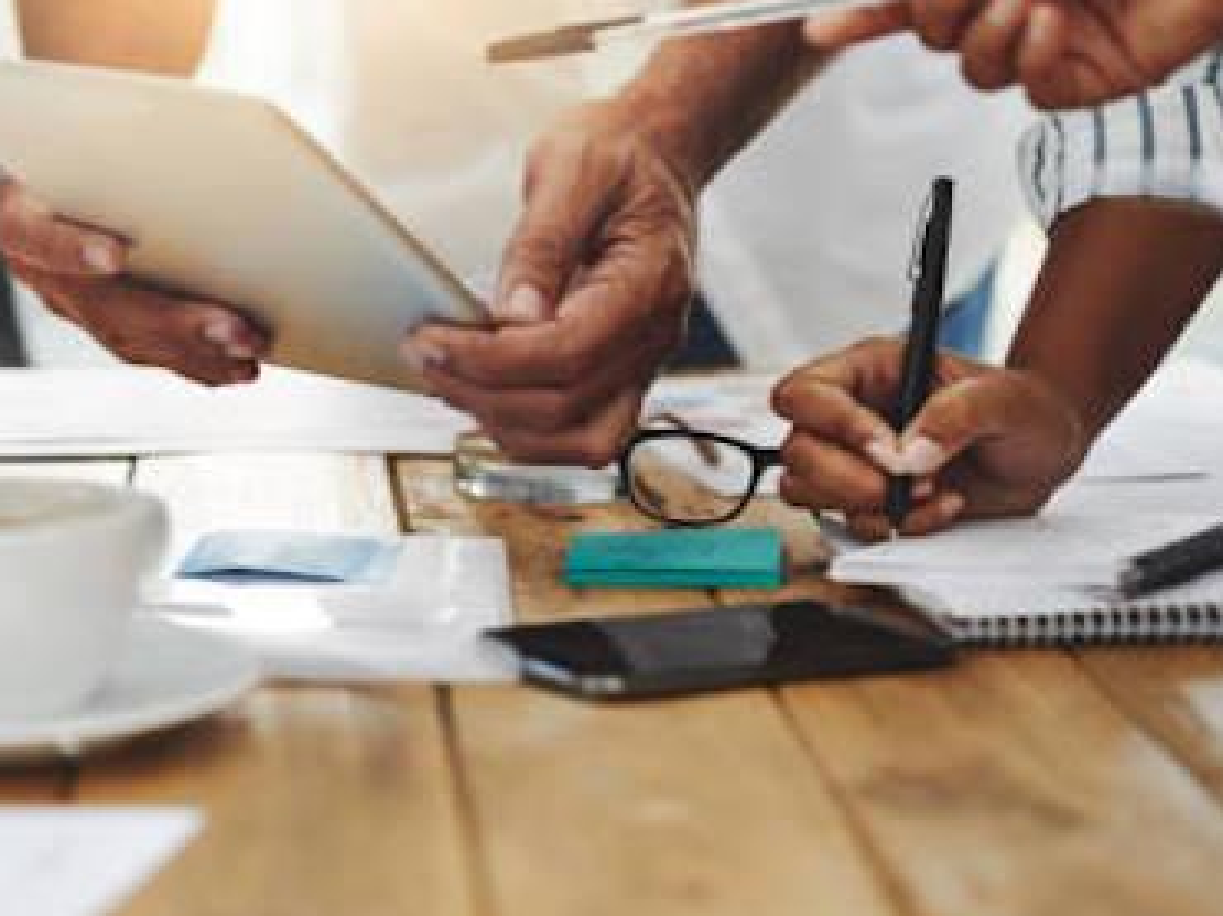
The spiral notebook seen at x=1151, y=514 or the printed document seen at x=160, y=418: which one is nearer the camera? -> The spiral notebook.
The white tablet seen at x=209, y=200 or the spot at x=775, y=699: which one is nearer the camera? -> The spot at x=775, y=699.
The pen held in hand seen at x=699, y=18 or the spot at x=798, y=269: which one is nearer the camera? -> The pen held in hand seen at x=699, y=18.
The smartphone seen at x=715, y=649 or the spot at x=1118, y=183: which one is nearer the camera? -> The smartphone seen at x=715, y=649.
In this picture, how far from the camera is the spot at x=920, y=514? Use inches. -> Roughly 54.6 inches.
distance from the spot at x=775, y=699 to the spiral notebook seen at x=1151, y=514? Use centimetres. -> Roughly 25.8 centimetres.
